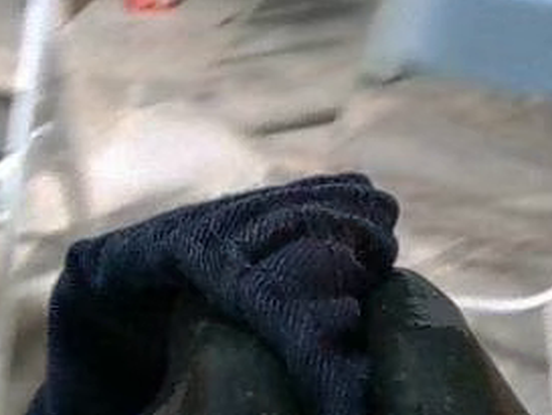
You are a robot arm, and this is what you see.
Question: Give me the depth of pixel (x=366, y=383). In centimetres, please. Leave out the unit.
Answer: 7.0

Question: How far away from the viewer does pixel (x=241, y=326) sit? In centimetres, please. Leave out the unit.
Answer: 7.5

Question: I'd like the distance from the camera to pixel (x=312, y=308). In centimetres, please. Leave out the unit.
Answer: 7.4

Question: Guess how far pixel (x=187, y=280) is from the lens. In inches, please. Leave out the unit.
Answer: 3.4

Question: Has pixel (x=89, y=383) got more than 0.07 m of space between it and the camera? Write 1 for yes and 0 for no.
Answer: 1

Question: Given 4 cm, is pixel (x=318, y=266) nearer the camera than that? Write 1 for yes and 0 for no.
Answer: 0

